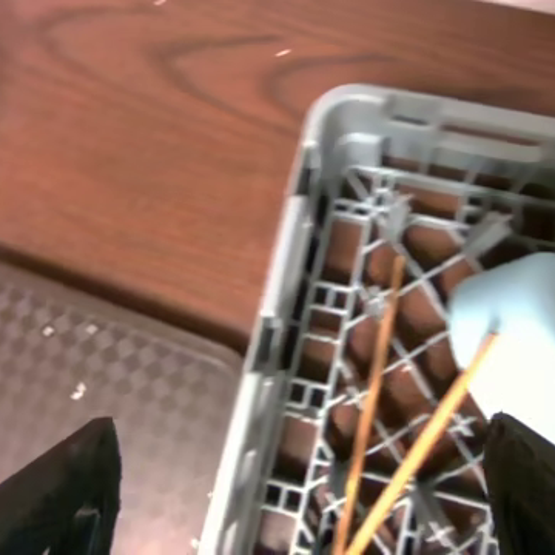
- Estimate the straight-line distance from the gripper tips to the wooden chopstick at [380, 356]. Give it in cm. No need to be exact. Reply in plain English.
- The separation between the fingertips and the wooden chopstick at [380, 356] measures 23 cm.
